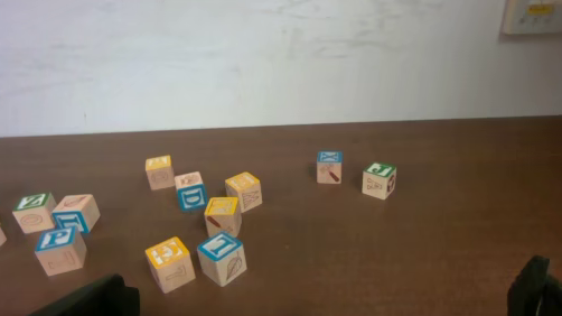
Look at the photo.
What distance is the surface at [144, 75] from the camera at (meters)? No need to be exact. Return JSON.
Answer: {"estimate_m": 0.62}
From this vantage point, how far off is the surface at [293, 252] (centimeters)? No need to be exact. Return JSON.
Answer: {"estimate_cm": 36}
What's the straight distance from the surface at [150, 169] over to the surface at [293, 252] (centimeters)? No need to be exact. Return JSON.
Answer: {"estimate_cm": 22}
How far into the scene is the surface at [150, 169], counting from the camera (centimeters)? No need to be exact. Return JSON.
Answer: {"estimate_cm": 47}
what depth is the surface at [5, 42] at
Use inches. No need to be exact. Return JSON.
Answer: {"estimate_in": 23}
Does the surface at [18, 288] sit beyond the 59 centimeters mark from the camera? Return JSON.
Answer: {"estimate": false}
